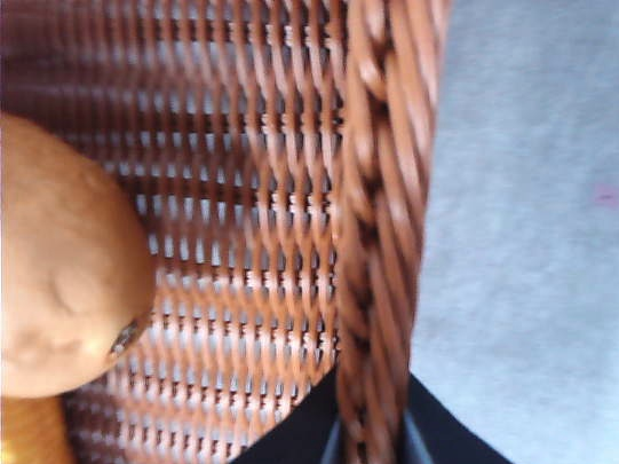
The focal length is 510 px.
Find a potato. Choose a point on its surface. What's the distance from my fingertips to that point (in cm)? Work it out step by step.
Where the fingertips would meet: pixel (374, 373), depth ≈ 13.4 cm
Potato: pixel (77, 262), depth ≈ 14.3 cm
Ahead = object depth - fingertip depth = 14.3 - 13.4 = 0.9 cm
Right of the fingertips ≈ -8.2 cm
Down from the fingertips ≈ -2.9 cm
Total distance = √(ahead² + right² + down²) = √(0.9² + (-8.2)² + (-2.9)²) = 8.7 cm
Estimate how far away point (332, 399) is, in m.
0.104
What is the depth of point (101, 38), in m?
0.174
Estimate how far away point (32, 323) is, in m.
0.136
